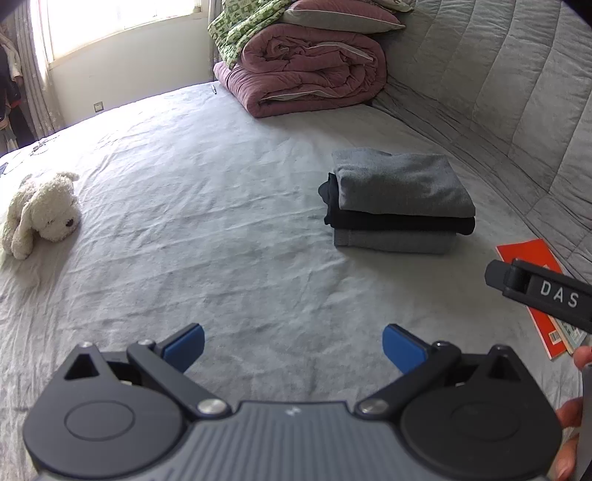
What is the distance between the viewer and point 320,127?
2.280 feet

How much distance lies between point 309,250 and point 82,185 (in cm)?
61.4

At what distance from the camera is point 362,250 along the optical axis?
40.5 centimetres

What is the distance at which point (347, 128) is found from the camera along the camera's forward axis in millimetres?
690

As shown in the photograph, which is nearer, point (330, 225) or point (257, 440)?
point (257, 440)

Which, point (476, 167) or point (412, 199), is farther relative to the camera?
point (476, 167)

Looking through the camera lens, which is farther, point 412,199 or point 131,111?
point 131,111

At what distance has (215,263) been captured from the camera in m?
0.387

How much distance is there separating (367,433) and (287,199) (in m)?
0.456

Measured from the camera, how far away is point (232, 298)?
35.0 cm

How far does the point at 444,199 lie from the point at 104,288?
0.518m

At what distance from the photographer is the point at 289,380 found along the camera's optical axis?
27.9cm

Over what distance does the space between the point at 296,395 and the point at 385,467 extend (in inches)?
9.80

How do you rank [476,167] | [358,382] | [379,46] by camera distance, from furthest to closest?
1. [379,46]
2. [476,167]
3. [358,382]

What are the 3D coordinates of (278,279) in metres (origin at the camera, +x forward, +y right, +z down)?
(0.372, -0.019, 0.025)

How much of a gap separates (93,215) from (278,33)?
70.7 centimetres

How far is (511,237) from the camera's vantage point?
1.378 feet

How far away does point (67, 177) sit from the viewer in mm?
411

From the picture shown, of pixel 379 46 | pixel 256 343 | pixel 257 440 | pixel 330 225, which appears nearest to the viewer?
pixel 257 440

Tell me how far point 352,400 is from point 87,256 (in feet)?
1.549

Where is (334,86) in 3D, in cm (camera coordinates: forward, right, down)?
(76.8, 13.7, -57.0)

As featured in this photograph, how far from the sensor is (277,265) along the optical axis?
38.7 cm

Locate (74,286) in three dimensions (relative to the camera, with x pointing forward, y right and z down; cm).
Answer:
(35.0, -35.8, 4.3)
